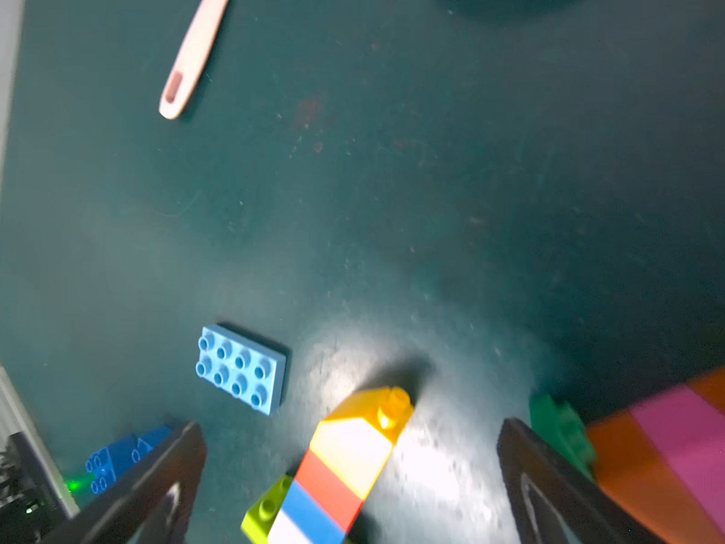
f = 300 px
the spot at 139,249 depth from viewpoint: 24.5 centimeters
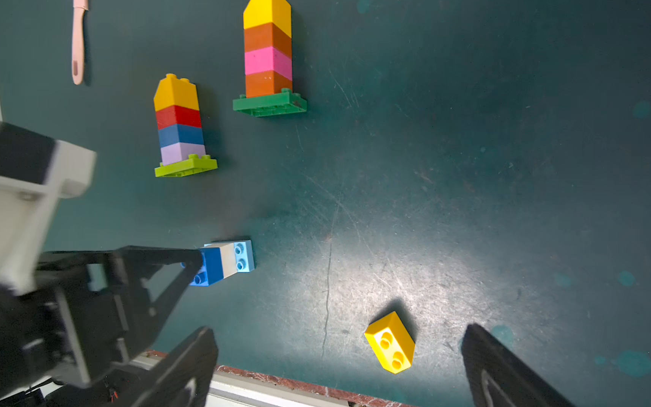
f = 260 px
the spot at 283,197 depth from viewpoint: 27.1 centimeters
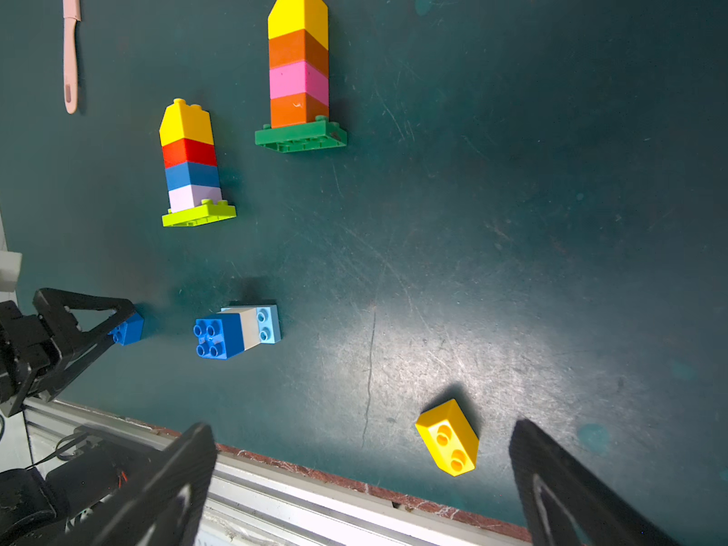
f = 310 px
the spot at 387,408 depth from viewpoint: 24.9 centimeters
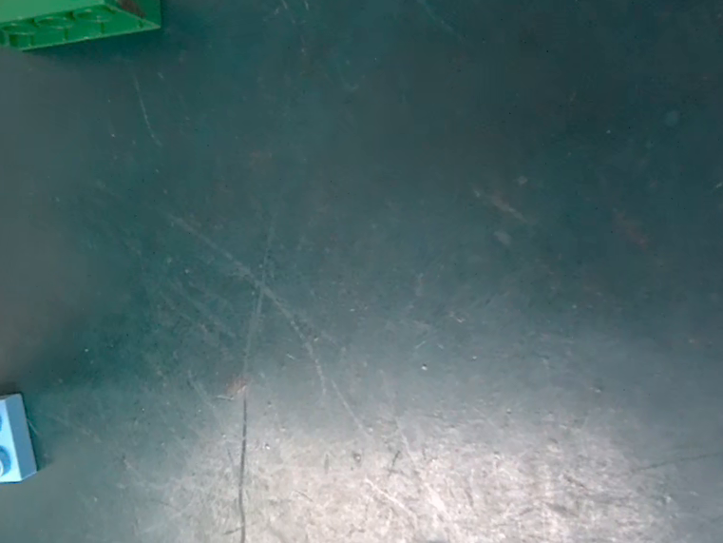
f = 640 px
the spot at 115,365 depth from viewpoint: 23.3 centimeters
